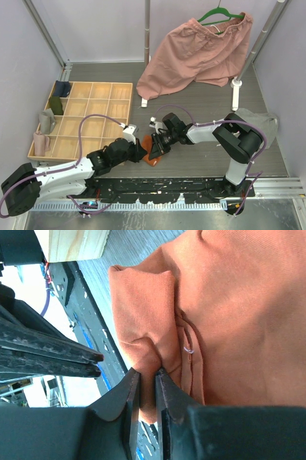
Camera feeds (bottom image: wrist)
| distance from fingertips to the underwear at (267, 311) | 9 centimeters |
